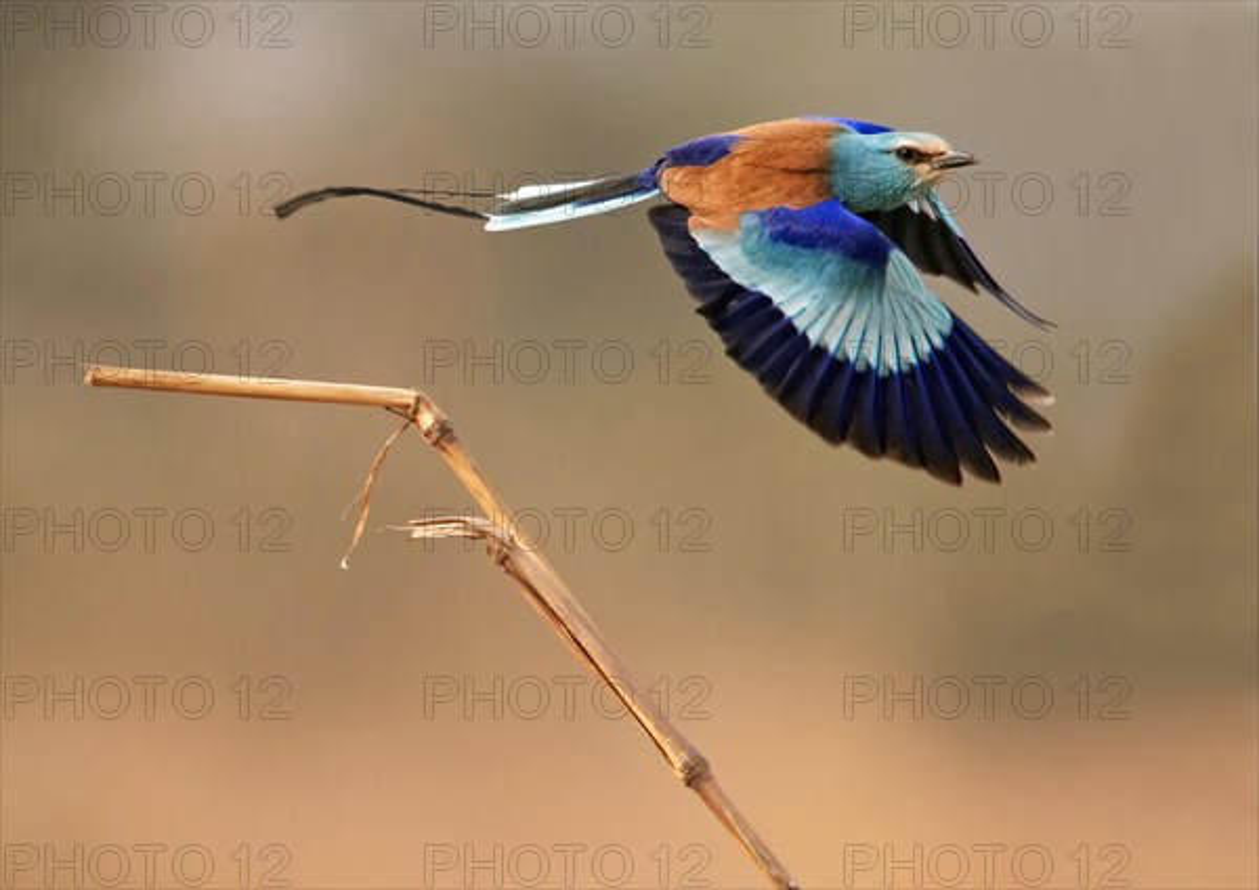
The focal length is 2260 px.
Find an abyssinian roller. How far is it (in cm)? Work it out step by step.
Position in the image: (817, 282)
Endpoints: (307, 194), (1043, 395)
Span in the image = √((1043 − 307)² + (395 − 194)²) = 763 px
Physical span ≈ 43.0 cm
Distance from the camera = focal length × physical span ÷ span in the image = 2260 × 43.0 ÷ 763 = 127.4 cm
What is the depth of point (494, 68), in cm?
149.0
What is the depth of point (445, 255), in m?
1.484
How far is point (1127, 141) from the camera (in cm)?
150.0
